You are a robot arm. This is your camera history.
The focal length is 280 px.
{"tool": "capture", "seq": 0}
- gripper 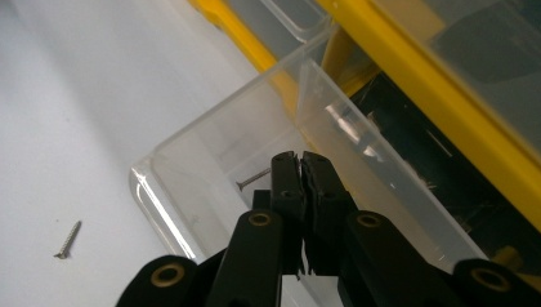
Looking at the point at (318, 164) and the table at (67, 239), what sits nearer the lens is the point at (318, 164).
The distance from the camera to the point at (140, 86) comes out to 21.3 cm.
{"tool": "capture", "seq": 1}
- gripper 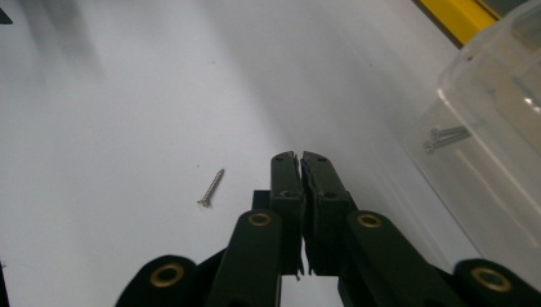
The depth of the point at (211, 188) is 16.5 cm.
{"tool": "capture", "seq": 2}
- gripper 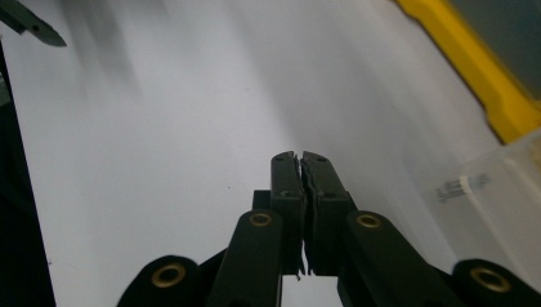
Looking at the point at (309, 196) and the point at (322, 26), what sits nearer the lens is the point at (309, 196).
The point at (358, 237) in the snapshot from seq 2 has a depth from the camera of 6.3 cm.
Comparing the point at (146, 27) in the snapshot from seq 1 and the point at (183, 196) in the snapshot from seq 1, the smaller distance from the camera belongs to the point at (183, 196) in the snapshot from seq 1.
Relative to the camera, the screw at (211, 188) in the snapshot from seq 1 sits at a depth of 16.5 cm.
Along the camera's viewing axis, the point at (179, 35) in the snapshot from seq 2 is 22.5 cm out.
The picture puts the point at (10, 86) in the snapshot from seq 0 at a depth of 21.5 cm.
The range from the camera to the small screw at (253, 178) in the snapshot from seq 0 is 19.4 cm.
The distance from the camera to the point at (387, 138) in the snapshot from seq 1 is 16.3 cm.
